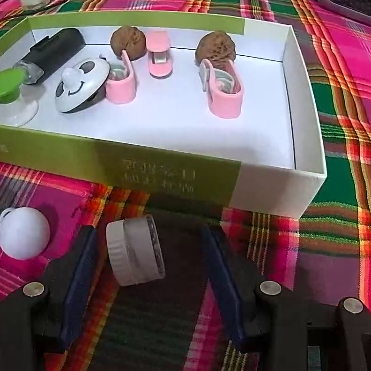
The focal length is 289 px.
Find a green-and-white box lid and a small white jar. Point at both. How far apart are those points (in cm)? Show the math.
Green-and-white box lid: pixel (75, 158), depth: about 13.7 cm
Small white jar: pixel (133, 249), depth: about 10.3 cm
Gap in the image plane: about 4.5 cm
Depth gap = 13.7 - 10.3 = 3.4 cm
Straight-line distance = sqrt(gap in the image plane^2 + depth gap^2) = sqrt(4.5^2 + 3.4^2) = 5.6 cm
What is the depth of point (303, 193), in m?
0.11
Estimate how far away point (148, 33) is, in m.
0.21
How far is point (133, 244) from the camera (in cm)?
10.3
